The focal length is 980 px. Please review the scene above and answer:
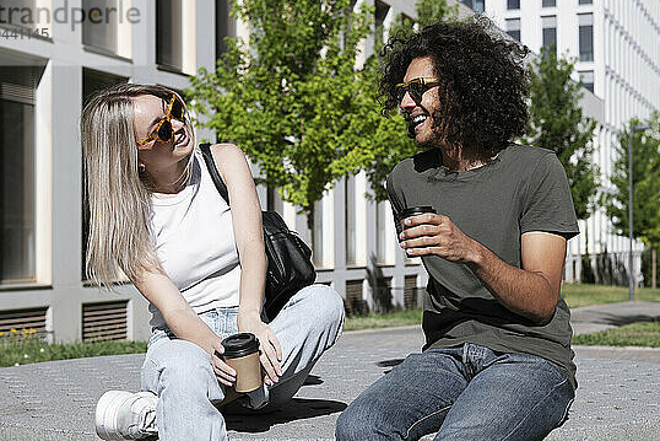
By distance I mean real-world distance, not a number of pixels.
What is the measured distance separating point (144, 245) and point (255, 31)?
1407 centimetres

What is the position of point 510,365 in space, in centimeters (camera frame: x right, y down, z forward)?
(64, 51, 344)

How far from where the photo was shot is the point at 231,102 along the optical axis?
1655 centimetres

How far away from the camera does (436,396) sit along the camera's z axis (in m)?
3.51

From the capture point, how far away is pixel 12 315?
13874 millimetres

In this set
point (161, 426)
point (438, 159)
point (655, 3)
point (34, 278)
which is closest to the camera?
point (161, 426)

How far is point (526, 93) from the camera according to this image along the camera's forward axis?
12.7 feet

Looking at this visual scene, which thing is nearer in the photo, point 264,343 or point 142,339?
point 264,343

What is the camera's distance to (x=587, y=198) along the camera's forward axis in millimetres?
32969

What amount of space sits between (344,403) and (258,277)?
1.07 metres

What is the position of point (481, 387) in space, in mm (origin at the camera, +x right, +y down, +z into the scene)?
(520, 572, 3343)

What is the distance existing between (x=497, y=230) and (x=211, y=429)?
4.11ft

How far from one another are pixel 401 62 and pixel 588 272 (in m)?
45.3

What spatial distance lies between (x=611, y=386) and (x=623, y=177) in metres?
39.6

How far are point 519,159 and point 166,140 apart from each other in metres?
1.40

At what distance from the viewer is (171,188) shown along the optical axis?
4.11 metres

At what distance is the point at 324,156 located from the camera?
667 inches

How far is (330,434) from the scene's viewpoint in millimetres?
3757

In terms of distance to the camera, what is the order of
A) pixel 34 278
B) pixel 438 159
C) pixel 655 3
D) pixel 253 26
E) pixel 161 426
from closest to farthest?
pixel 161 426 → pixel 438 159 → pixel 34 278 → pixel 253 26 → pixel 655 3

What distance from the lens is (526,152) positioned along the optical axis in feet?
12.0

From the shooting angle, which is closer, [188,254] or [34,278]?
[188,254]

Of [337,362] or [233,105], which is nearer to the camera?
[337,362]

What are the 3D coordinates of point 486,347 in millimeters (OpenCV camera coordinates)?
(575, 464, 3582)
